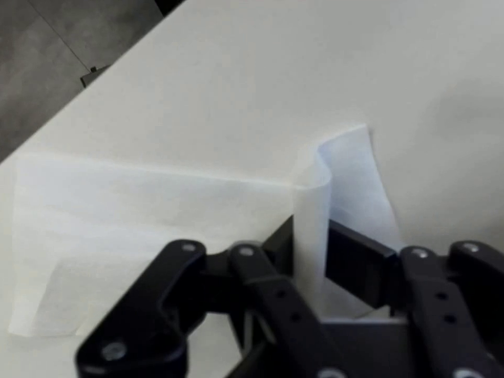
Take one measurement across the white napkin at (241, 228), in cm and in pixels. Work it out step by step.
True size ≈ 17.6 cm
Endpoints: (13, 244), (394, 218)
Apparent size = √((394 − 13)² + (244 − 218)²) = 382 px
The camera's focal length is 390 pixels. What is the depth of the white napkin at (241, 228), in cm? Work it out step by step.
Depth = focal length × true size / apparent size = 390 × 17.6 / 382 = 18.0 cm
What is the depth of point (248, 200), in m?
0.17
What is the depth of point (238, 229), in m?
0.18
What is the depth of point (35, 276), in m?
0.18
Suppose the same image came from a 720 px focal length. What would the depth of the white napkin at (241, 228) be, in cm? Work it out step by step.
Depth = focal length × true size / apparent size = 720 × 17.6 / 382 = 33.2 cm
